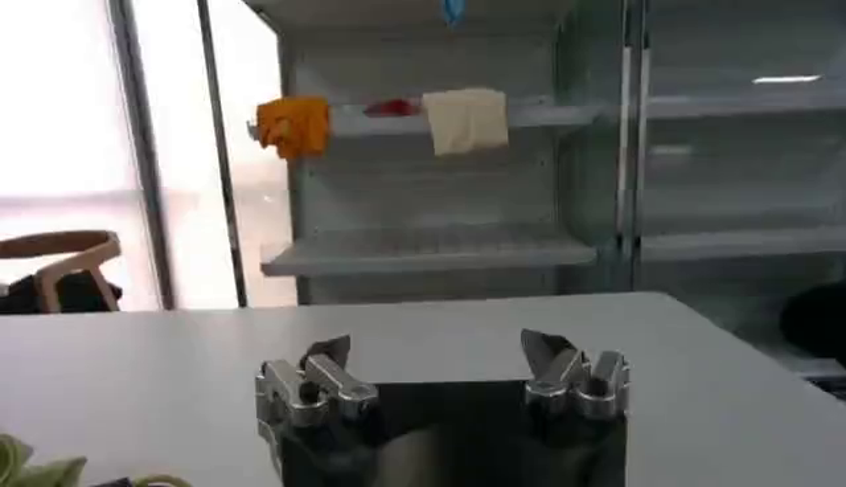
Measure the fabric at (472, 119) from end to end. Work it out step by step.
Actual size ≈ 19.1 cm
Endpoints: (429, 125), (506, 116)
Size in the image = sqrt((506 - 429)^2 + (125 - 116)^2) = 78 px
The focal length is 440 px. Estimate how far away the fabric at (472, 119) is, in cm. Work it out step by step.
Depth = focal length * actual size / size in the image = 440 * 19.1 / 78 = 107.7 cm
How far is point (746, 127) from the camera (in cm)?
141.6
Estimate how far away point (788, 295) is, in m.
1.44
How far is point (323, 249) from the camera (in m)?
1.31
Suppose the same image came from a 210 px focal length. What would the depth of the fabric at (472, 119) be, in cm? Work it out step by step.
Depth = focal length * actual size / size in the image = 210 * 19.1 / 78 = 51.4 cm
